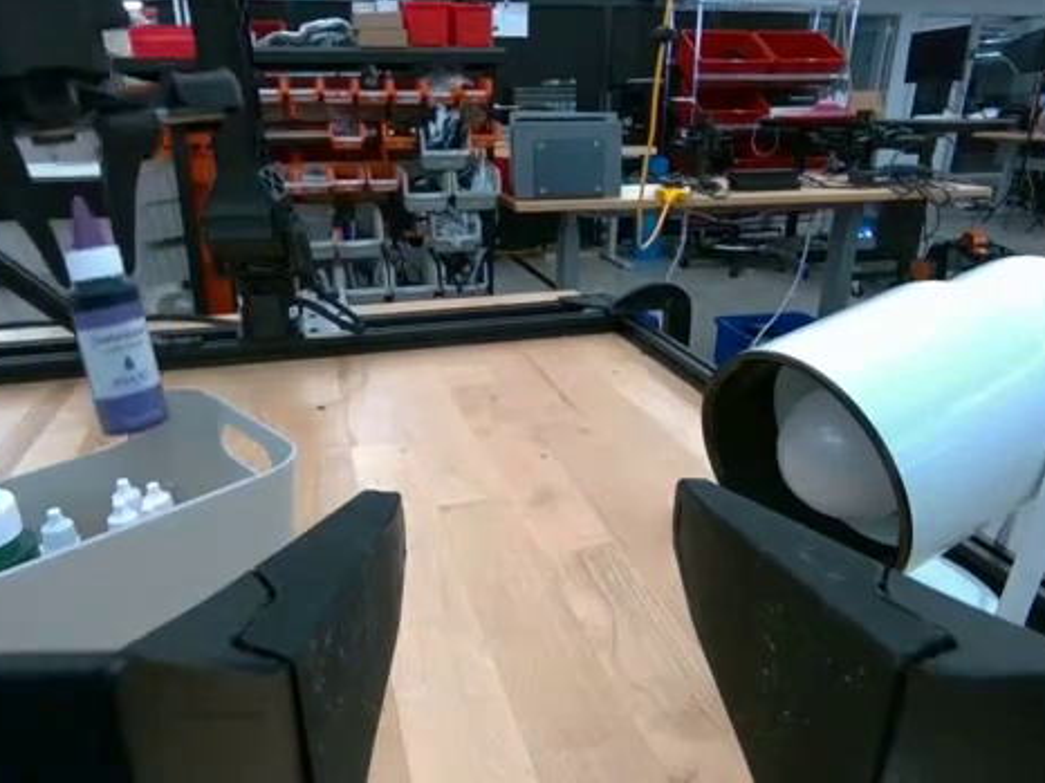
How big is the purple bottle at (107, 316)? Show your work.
True span ≈ 11.9 cm
Opposite edges: (78, 197), (136, 430)
Span in pixels = √((136 − 78)² + (430 − 197)²) = 240 px
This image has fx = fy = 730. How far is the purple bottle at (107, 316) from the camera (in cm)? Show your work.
Depth = focal length × true span / span in pixels = 730 × 11.9 / 240 = 36.2 cm
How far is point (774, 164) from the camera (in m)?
2.982
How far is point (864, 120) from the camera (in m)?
3.073
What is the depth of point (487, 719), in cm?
29.7
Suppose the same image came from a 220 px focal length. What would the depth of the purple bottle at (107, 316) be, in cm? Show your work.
Depth = focal length × true span / span in pixels = 220 × 11.9 / 240 = 10.9 cm
